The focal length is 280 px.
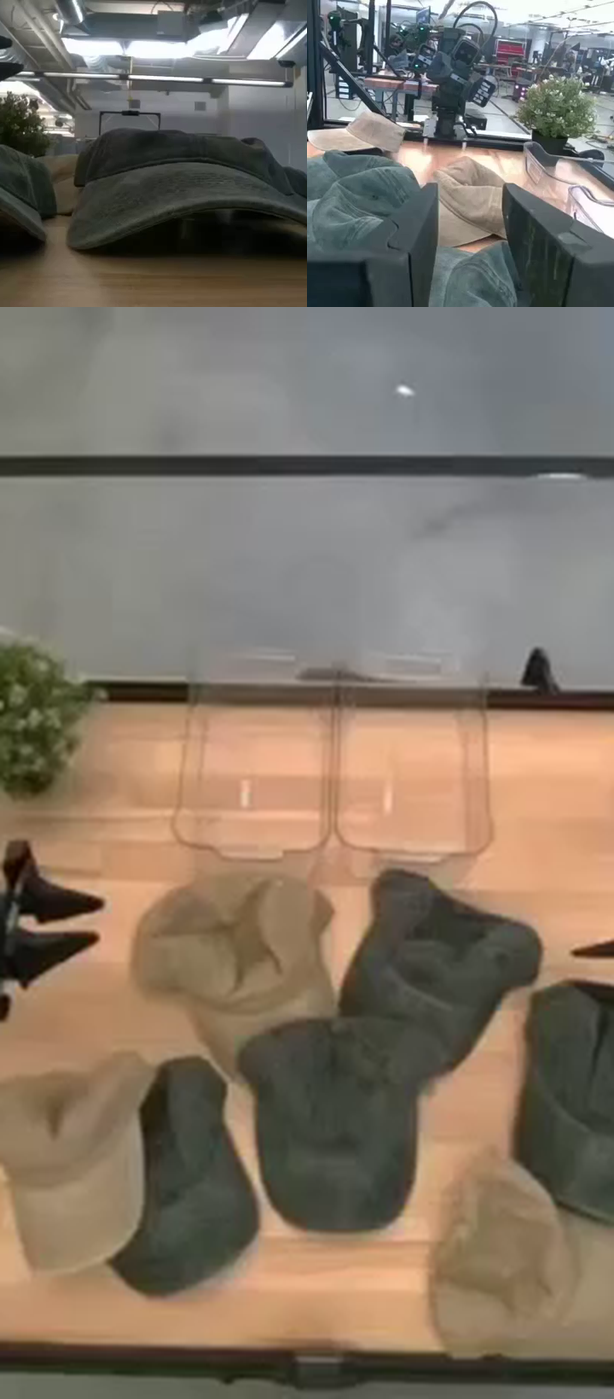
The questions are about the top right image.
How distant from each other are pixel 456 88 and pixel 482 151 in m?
0.22

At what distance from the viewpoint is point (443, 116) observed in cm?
76.1

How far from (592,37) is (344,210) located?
14.060 ft

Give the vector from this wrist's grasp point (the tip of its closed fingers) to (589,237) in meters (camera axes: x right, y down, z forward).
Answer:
(0.028, 0.001, -0.043)

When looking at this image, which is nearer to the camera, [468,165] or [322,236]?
[322,236]

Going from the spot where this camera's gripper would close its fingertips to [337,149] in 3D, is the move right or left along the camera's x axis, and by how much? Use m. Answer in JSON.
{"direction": "left", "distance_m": 0.225}

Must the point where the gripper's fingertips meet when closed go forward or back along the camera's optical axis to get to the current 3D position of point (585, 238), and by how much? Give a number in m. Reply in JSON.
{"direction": "back", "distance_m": 0.044}

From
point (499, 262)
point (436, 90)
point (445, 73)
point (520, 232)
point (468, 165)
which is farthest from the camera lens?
point (436, 90)

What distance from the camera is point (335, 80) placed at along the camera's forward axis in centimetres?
73.9

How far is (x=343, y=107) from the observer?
77.9 centimetres

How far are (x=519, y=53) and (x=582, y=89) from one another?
3.54 meters

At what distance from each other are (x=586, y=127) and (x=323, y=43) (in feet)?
2.17

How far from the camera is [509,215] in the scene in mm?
97

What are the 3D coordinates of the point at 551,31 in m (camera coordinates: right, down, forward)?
(1.216, -1.651, 3.823)

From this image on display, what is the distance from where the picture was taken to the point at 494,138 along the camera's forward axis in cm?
84.1

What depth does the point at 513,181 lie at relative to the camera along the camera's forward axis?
0.61 meters

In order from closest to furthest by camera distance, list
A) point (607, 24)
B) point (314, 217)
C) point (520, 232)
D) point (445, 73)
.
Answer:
point (520, 232) → point (314, 217) → point (445, 73) → point (607, 24)

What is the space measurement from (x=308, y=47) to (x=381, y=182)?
0.51 meters

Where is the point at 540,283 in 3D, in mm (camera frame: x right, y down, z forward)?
(21, 35, 76)

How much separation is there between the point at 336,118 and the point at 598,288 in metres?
0.82

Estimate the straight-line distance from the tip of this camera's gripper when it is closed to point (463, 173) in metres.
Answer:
0.36

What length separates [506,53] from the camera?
3962mm

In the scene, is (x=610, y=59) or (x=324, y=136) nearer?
(x=324, y=136)

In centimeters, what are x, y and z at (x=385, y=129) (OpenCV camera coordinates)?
(-15.0, -4.9, 54.5)

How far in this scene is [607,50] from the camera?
150.26 inches

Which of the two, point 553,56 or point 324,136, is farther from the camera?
point 553,56

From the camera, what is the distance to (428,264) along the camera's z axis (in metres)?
0.09
